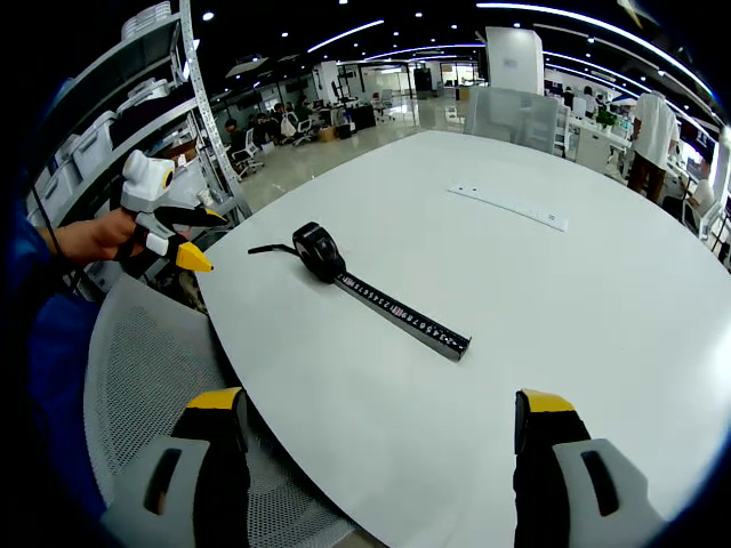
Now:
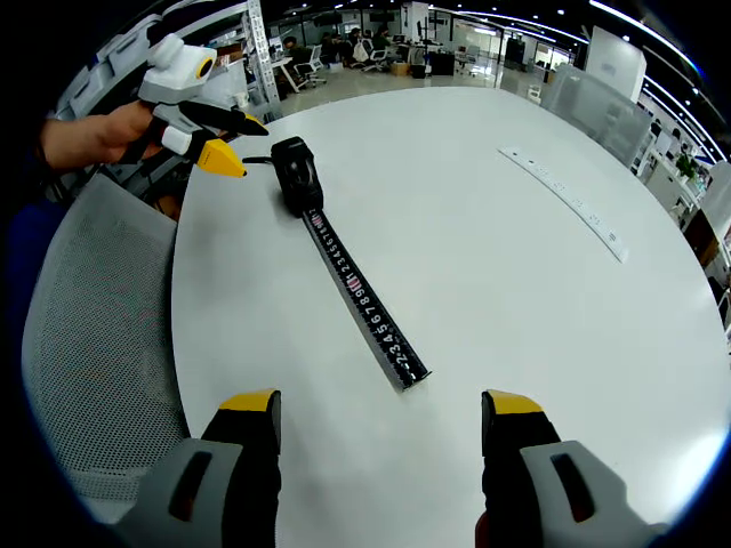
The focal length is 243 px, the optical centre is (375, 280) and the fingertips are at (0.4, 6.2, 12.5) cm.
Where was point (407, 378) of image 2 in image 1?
[458, 349]
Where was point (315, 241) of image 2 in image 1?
[354, 295]
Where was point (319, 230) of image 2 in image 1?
[353, 287]
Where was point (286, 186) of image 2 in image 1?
[314, 263]
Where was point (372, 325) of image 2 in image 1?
[423, 330]
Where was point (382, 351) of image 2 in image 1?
[436, 341]
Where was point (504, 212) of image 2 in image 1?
[470, 235]
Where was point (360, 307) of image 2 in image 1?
[409, 323]
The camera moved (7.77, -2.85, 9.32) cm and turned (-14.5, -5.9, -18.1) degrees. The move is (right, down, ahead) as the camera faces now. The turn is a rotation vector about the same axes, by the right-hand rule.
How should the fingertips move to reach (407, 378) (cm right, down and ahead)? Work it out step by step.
In image 1: (458, 349)
Lens distortion: small
With the camera's turn undone = (458, 349) rotated by (14.5, 5.9, 18.1) degrees = (466, 314)
Parallax in y = 314 - 378 = -64 px
Pixels from centre = 314 - 280 = 34 px
Depth = (focal length * move down - pixels from centre * move ahead) / parallax = (243 * (-2.85) - 34 * 9.32) / (-64) = (-692.55 - 316.88) / (-64) = -1009.43 / (-64) = 15.8 cm
Right of the camera ≈ 2.2 cm
Down from the camera ≈ 6.8 cm
From the fingertips = (right, down, depth) - fingertips = (2.2, 6.8, 15.8) - (0.4, 6.2, 12.5) = (1.8, 0.6, 3.3) cm
If I closed now, would that point be between the fingertips? no
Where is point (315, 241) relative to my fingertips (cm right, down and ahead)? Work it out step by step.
In image 1: (354, 295)
Lens distortion: small
With the camera's turn undone = (354, 295) rotated by (14.5, 5.9, 18.1) degrees = (385, 230)
Parallax in x = 385 - 315 = 70 px
Pixels from centre = 385 - 375 = 10 px
Depth = (focal length * move right - pixels from centre * move ahead) / parallax = (243 * 7.77 - 10 * 9.32) / 70 = (1888.11 - 93.2) / 70 = 1794.91 / 70 = 25.6 cm
Right of the camera ≈ -6.5 cm
Down from the camera ≈ -4.2 cm
From the fingertips = (right, down, depth) - fingertips = (-6.5, -4.2, 25.6) - (0.4, 6.2, 12.5) = (-6.9, -10.4, 13.1) cm
If I closed now, would that point be between the fingertips? no
